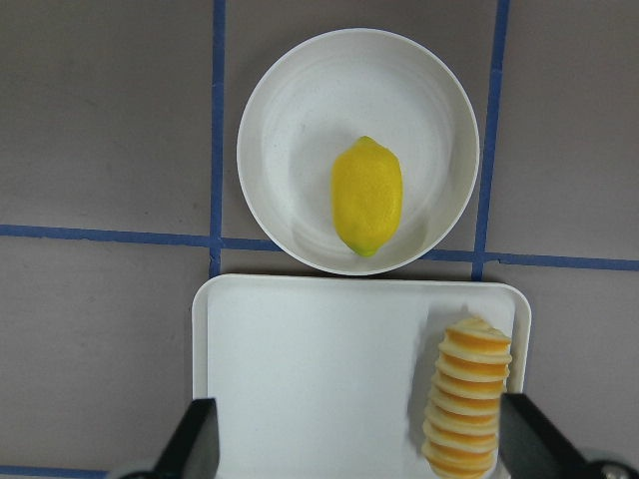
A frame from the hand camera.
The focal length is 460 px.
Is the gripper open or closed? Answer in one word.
Open
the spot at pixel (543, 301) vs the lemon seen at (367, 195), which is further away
spot at pixel (543, 301)
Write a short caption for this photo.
A robot gripper's view of two white containers on a gray surface marked with blue lines, each holding a food-like item.
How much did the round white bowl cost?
I can't tell the bowl's price from the photo.
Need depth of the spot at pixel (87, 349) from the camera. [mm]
431
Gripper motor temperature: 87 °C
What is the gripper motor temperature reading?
87 °C
